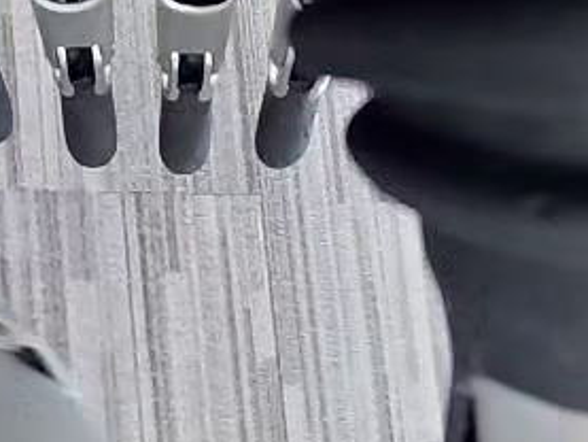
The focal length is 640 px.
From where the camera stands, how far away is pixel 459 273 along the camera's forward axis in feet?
0.239

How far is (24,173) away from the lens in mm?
588

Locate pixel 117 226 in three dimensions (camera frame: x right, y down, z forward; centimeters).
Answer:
(-18.0, 0.4, 64.2)

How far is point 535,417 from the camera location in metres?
0.078

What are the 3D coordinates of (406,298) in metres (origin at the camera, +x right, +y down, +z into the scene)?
(0.145, 0.104, 0.895)

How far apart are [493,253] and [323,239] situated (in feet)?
2.466

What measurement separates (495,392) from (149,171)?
2.059 feet

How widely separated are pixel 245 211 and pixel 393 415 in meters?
0.329

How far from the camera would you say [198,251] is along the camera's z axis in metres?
0.699

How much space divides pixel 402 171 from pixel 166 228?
2.057ft

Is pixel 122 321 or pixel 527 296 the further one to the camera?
pixel 122 321

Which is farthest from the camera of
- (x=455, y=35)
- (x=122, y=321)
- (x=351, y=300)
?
(x=351, y=300)

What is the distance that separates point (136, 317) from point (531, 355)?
1.962ft

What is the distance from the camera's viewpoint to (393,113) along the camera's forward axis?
0.226 feet

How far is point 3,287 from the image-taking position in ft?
1.819

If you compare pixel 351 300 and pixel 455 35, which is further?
pixel 351 300

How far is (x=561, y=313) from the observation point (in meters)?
0.070

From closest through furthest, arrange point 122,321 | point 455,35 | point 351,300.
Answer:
point 455,35 → point 122,321 → point 351,300

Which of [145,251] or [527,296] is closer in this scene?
[527,296]

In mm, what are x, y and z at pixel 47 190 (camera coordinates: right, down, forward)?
(-239, -32, 600)

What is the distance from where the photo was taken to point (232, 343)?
70.8 cm

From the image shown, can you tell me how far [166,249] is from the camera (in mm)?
674
